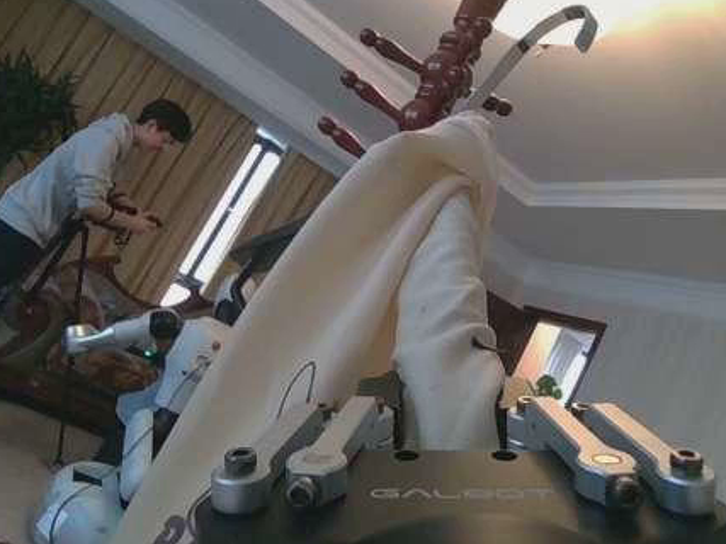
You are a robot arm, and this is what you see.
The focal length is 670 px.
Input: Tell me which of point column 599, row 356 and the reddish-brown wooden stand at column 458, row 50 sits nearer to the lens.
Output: the reddish-brown wooden stand at column 458, row 50
